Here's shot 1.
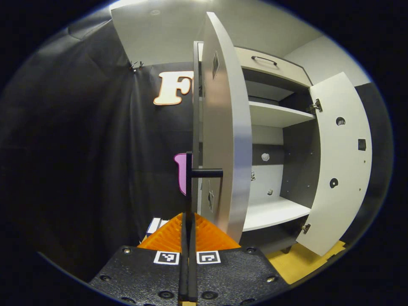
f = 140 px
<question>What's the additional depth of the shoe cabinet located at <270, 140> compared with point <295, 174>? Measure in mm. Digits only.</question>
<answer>99</answer>
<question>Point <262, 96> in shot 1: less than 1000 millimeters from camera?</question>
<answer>Yes</answer>
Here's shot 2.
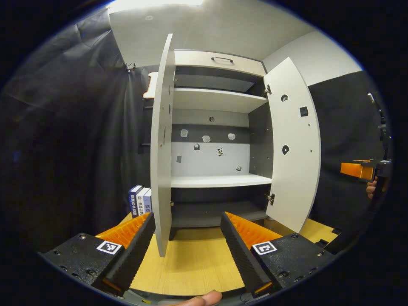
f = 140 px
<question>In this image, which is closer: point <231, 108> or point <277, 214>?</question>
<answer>point <277, 214></answer>
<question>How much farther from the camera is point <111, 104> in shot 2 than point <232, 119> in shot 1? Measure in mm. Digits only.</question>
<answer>562</answer>
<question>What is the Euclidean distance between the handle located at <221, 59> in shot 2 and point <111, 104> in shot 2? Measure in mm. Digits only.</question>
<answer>717</answer>
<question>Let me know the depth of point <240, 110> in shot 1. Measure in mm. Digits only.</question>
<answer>103</answer>
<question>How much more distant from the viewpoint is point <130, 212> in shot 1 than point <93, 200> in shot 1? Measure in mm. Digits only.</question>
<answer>266</answer>
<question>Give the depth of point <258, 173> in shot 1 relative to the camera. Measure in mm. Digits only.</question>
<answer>652</answer>
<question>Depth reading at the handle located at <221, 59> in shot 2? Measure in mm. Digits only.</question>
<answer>522</answer>
